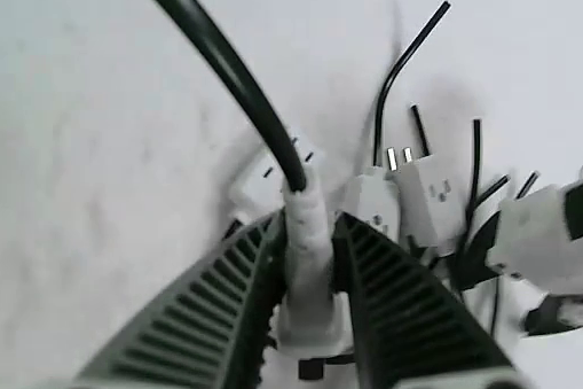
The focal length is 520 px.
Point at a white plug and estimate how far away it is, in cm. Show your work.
Location: (433, 209)
Edges: (420, 158), (439, 244)
Size in the image = sqrt((439 - 420)^2 + (244 - 158)^2) = 88 px
Physical size: about 4.9 cm
Distance = focal length * physical size / size in the image = 520 * 4.9 / 88 = 29.0 cm
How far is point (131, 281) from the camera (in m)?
0.241
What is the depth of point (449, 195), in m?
0.300
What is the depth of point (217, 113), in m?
0.287
